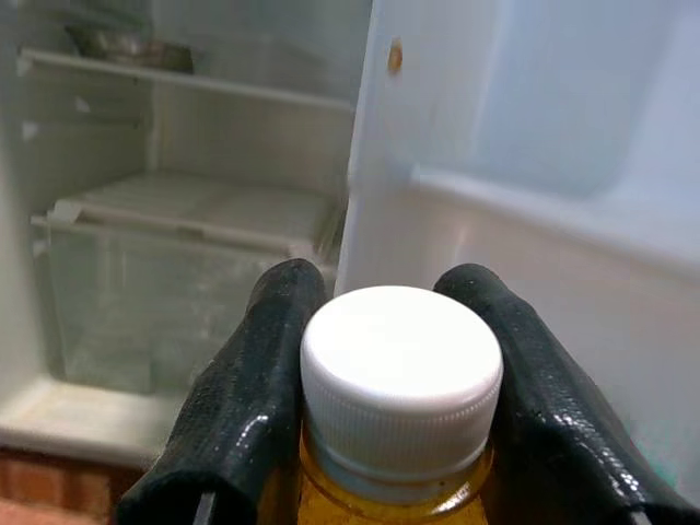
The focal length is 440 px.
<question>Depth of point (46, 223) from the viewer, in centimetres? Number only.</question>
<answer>50</answer>
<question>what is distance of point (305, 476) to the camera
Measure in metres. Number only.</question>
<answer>0.07</answer>
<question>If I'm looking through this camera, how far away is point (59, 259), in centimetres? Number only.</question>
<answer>52</answer>
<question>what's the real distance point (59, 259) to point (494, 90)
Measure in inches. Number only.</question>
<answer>20</answer>
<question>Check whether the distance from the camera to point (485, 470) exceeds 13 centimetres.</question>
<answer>no</answer>
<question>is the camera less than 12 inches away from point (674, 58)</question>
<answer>yes</answer>
